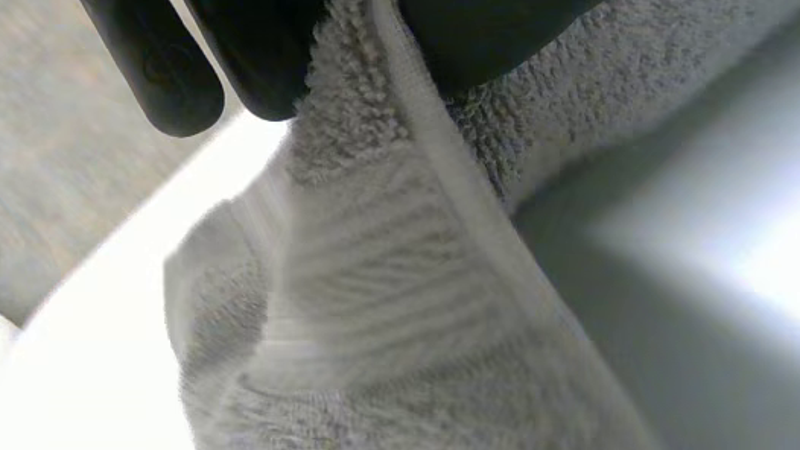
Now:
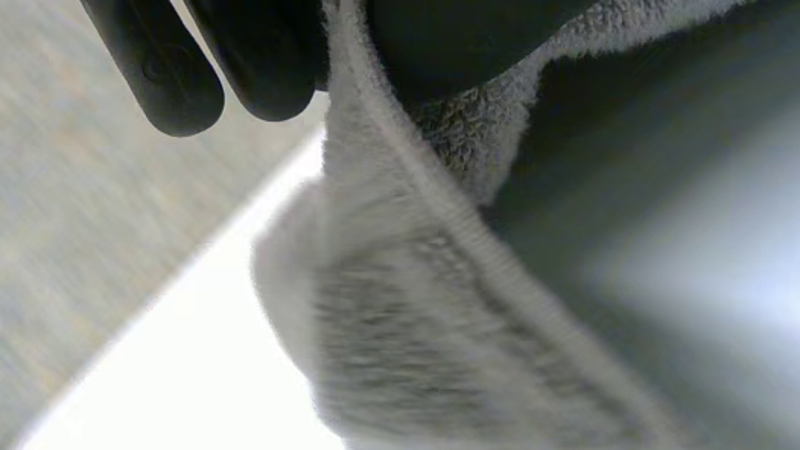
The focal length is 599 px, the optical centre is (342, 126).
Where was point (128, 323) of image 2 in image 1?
[128, 215]
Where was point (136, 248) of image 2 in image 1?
[134, 156]
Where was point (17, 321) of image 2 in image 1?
[38, 210]
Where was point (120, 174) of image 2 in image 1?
[121, 94]
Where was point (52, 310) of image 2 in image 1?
[66, 203]
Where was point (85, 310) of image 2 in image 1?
[93, 204]
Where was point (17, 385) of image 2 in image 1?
[40, 259]
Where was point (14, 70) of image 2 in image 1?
[29, 4]
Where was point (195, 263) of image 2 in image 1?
[183, 170]
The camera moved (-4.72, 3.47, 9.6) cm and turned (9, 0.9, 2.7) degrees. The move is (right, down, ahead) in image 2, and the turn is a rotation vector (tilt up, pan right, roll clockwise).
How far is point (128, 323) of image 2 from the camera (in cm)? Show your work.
Same point in image 1: (128, 215)
Lens distortion: small
Corrected for the turn = (128, 215) rotated by (-9, -0.9, -2.7) degrees = (116, 326)
Disparity in x = 116 - 128 = -12 px
Pixels from centre = 116 - 342 = -226 px
Depth = (focal length * move right - pixels from centre * move ahead) / disparity = (599 * (-4.72) - (-226) * 9.6) / (-12) = (-2827.28 - (-2169.6)) / (-12) = -657.68 / (-12) = 54.8 cm
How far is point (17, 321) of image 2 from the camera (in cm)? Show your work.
Same point in image 1: (38, 210)
Lens distortion: small
Corrected for the turn = (38, 210) rotated by (-9, -0.9, -2.7) degrees = (21, 325)
Disparity in x = 21 - 17 = 4 px, too small to triangulate
Depth: about 52.5 cm
